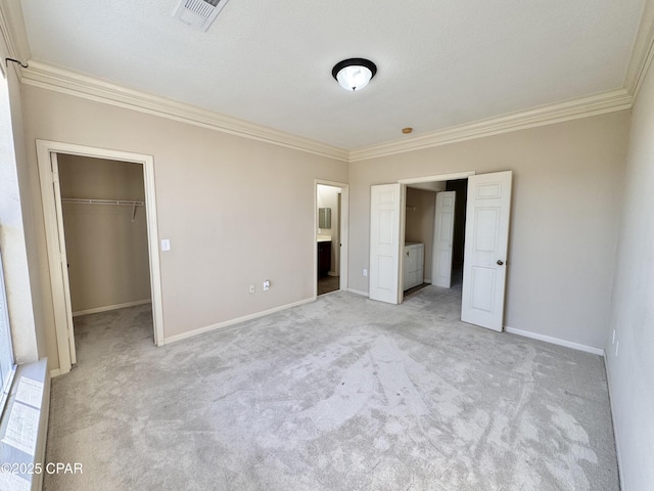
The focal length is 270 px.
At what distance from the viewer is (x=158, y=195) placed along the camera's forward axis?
293 cm

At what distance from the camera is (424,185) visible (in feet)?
17.0

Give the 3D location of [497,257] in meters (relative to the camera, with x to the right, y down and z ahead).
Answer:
(2.15, 0.15, 3.41)

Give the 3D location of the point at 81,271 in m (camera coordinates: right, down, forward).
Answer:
(-3.61, 0.38, 3.96)

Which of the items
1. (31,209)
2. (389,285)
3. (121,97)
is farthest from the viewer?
(389,285)

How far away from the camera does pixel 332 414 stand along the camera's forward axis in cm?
199

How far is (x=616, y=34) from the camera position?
1.82m

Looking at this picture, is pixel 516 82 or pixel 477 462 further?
pixel 516 82

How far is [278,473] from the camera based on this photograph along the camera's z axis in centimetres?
154

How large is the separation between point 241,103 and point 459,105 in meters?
2.41

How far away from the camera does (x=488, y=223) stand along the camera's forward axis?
136 inches

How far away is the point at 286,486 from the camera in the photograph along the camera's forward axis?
1.46m

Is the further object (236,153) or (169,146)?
(236,153)

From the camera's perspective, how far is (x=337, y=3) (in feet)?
5.24

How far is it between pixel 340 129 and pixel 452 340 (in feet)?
10.2

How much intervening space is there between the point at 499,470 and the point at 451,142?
3.64 m

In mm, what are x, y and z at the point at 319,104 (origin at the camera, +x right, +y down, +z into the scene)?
(-85, -1550, 2977)

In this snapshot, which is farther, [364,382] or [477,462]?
[364,382]

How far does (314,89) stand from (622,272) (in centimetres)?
315

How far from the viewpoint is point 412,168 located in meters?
4.28

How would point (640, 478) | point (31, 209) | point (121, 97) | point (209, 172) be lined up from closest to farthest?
point (640, 478) → point (31, 209) → point (121, 97) → point (209, 172)

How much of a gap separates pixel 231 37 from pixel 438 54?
154cm

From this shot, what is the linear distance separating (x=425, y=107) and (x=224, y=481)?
3.65 metres
